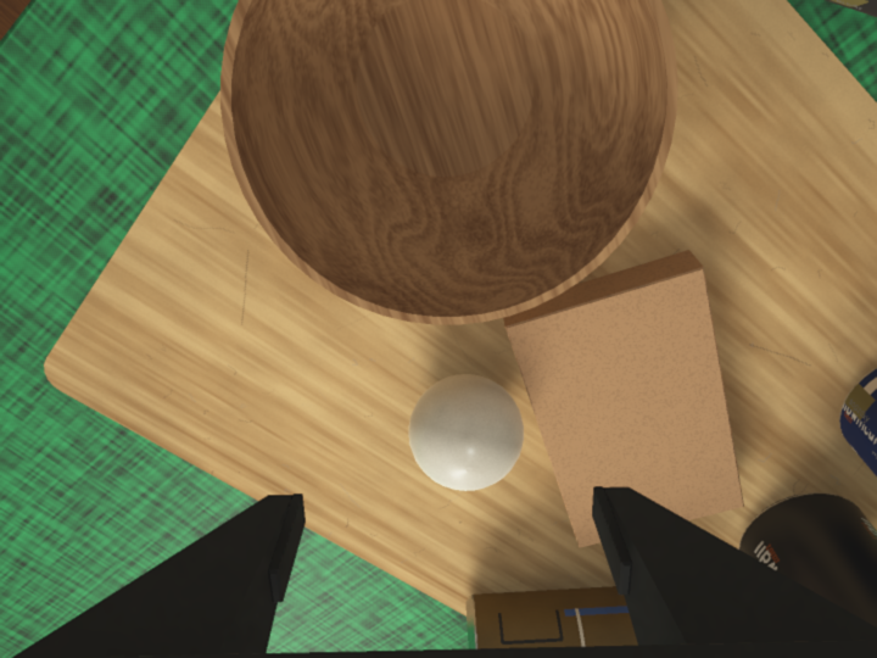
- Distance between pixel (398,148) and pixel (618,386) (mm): 155
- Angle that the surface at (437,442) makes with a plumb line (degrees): 51
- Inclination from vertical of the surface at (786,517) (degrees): 0
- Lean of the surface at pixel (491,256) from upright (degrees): 28
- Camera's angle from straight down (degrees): 29
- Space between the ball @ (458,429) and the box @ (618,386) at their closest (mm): 7
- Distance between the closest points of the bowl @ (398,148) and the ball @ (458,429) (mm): 60
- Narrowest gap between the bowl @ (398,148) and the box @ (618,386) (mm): 42
